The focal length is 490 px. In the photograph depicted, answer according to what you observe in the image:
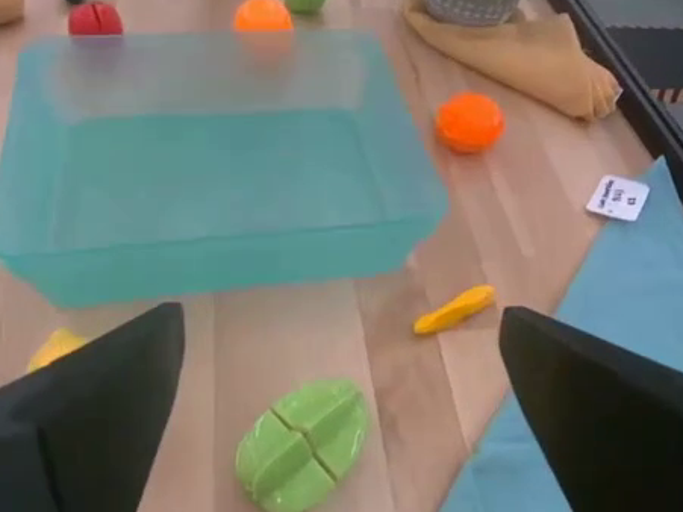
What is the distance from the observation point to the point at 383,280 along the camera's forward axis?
0.34 metres

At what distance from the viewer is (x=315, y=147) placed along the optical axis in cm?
39.8

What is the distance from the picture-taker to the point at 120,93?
0.36m

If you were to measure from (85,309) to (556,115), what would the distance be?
42.7 centimetres

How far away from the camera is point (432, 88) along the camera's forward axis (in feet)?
1.51

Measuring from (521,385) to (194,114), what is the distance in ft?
1.18

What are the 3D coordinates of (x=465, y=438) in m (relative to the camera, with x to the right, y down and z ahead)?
(0.070, 0.103, 0.285)

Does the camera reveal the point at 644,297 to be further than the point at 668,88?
No

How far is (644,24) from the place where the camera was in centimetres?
220.3

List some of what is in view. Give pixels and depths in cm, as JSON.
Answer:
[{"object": "green cut fruit", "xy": [303, 443], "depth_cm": 23.3}]

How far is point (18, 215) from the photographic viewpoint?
10.37 inches

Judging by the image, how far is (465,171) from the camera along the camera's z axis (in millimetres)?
412

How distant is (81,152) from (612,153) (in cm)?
44.5

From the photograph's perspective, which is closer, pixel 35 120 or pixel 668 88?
pixel 35 120

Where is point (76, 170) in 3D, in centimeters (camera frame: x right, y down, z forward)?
(-19.6, -6.3, 34.7)

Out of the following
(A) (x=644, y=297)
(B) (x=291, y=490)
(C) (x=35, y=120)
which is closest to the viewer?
(B) (x=291, y=490)

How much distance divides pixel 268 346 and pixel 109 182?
0.17 meters

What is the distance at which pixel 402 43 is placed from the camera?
0.49 metres
